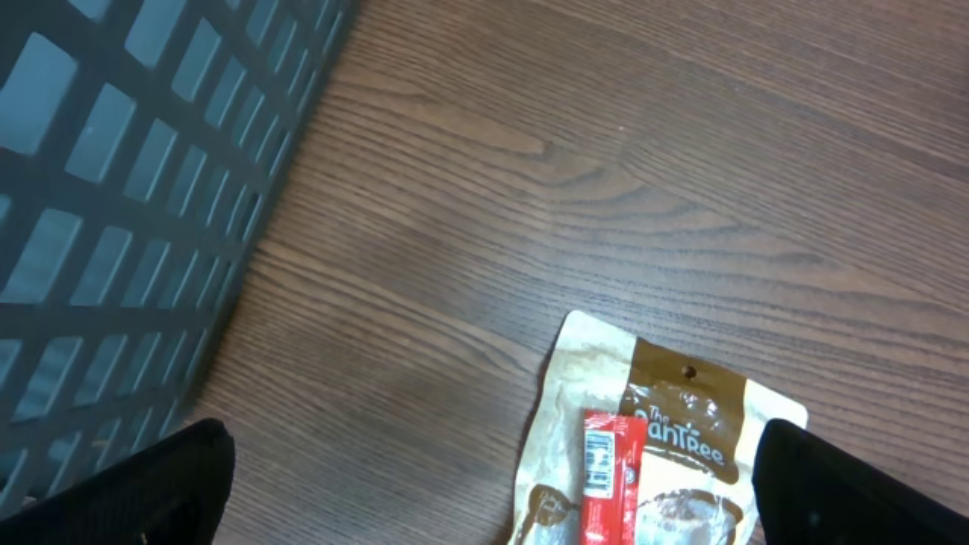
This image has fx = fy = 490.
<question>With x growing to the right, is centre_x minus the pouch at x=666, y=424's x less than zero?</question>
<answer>yes</answer>
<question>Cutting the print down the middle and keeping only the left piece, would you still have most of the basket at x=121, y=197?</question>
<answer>yes</answer>
